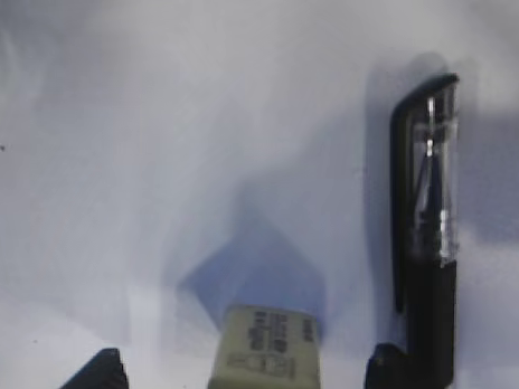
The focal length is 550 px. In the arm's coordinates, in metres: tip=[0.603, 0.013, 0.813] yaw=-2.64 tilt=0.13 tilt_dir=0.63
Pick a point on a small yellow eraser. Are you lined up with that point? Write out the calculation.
Small yellow eraser: at (263, 388)
Spot straight below the gripper: (241, 361)
Gap right in the image ≈ 0.006 m
Gap up in the image ≈ 0.006 m (as if seen from straight overhead; perspective puts the point's pixel below the landing spot)
Image right, in the arm's axes = (cos(yaw), sin(yaw)) = (cos(-2.64), sin(-2.64)) = (-0.877, -0.481)
Image up, in the arm's axes = (-sin(yaw), cos(yaw)) = (0.481, -0.877)
Move = gap right · image right + gap up · image up = 0.006 · (-0.877, -0.481) + 0.006 · (0.481, -0.877) = (-0.002, -0.008) m
New position = tip + move = (0.603, 0.013) + (-0.002, -0.008) = (0.601, 0.005) m
Distance to move = √((-0.002)² + (-0.008)²) = 0.008 m
Lined up (within 0.02 m)? 0.008 < 0.02, so yes
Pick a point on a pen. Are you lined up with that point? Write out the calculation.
Pen: at (425, 246)
Spot straight below the gripper: (241, 361)
Gap right in the image ≈ 0.038 m
Gap up in the image ≈ 0.025 m
Image right, in the arm's axes = (cos(yaw), sin(yaw)) = (cos(-2.64), sin(-2.64)) = (-0.877, -0.481)
Image up, in the arm's axes = (-sin(yaw), cos(yaw)) = (0.481, -0.877)
Move = gap right · image right + gap up · image up = 0.038 · (-0.877, -0.481) + 0.025 · (0.481, -0.877) = (-0.021, -0.040) m
New position = tip + move = (0.603, 0.013) + (-0.021, -0.040) = (0.582, -0.027) m
Distance to move = √((-0.021)² + (-0.040)²) = 0.045 m
Lined up (within 0.02 m)? 0.045 ≥ 0.02, so no
